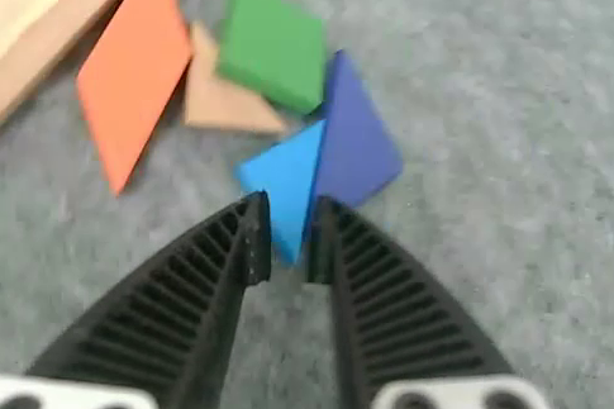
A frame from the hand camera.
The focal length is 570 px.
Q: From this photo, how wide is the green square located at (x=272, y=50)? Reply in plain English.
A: My estimate is 3.8 cm.
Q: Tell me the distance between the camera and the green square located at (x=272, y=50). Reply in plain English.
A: Depth: 18.3 cm.
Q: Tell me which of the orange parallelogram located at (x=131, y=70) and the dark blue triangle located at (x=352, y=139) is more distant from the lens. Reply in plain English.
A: the dark blue triangle
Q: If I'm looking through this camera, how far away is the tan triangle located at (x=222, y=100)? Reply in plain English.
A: I'd say 17.7 cm.
